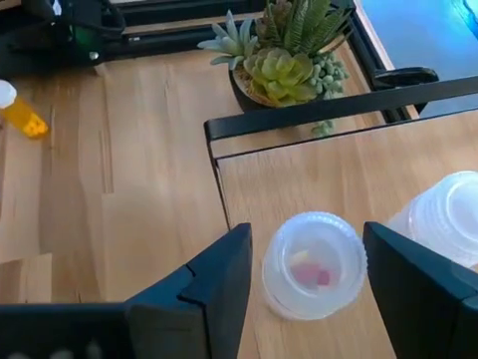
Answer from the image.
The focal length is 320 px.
Give me the in-plane correction for aiming the gripper at the plant seen at (291, 50). Give it in centimeters.
0.3 cm to the left, 6.3 cm up
lateral/vertical alignment correction for the orange bottle seen at (18, 113)
Give it in centimeters.
26.1 cm to the left, 0.9 cm up
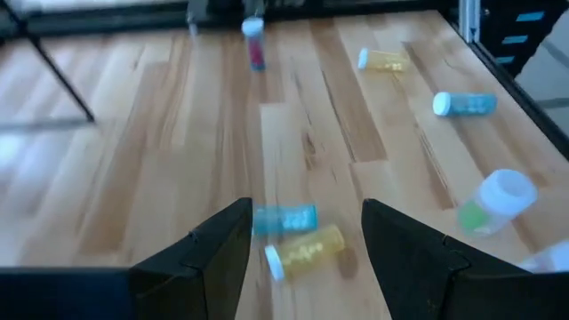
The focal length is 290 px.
Give me the in-plane correction for aiming the gripper at the teal bottle seen at (284, 219). Give it in centimeters.
1.2 cm to the left, 7.5 cm down
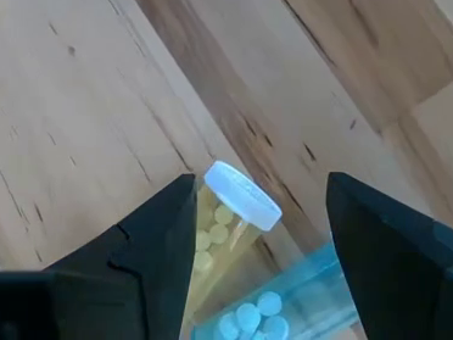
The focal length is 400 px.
Give me the in-plane correction for aiming the gripper at the teal-blue bottle seen at (278, 301). Give it in centimeters.
0.5 cm to the right, 4.7 cm down
